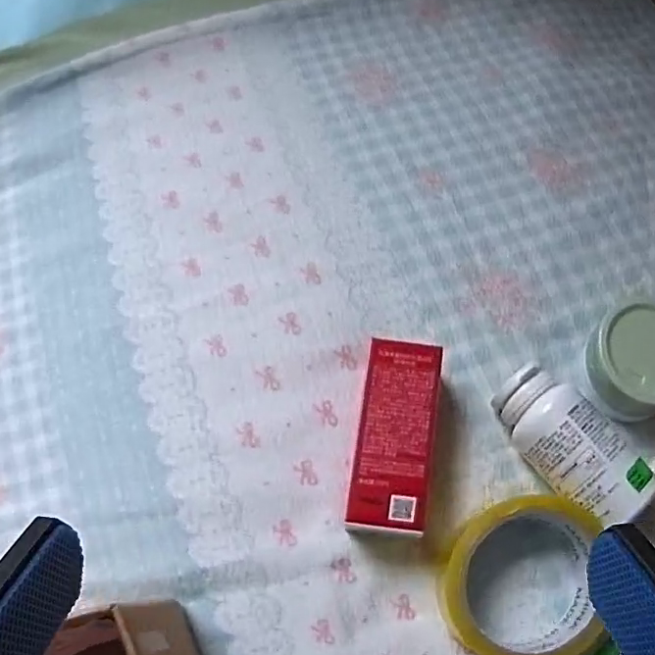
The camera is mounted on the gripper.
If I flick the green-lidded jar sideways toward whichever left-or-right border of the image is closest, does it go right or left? right
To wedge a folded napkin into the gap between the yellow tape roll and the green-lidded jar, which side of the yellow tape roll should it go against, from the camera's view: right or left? right
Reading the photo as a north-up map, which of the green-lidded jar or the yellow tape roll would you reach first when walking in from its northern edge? the green-lidded jar
